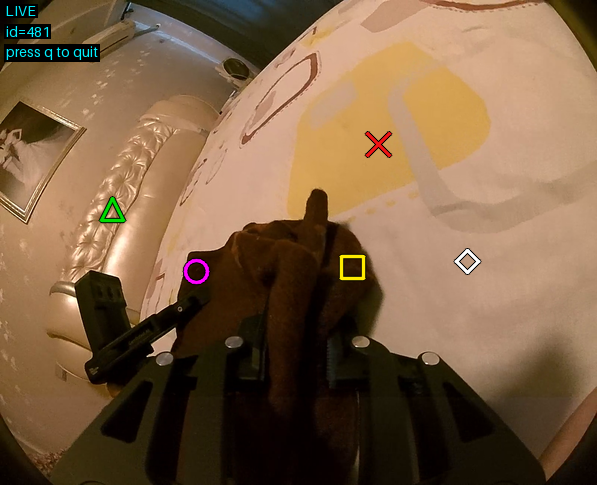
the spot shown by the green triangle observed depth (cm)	94.5
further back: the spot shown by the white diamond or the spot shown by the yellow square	spot shown by the yellow square
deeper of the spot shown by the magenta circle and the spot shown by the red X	spot shown by the magenta circle
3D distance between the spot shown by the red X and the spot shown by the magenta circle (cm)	21.2
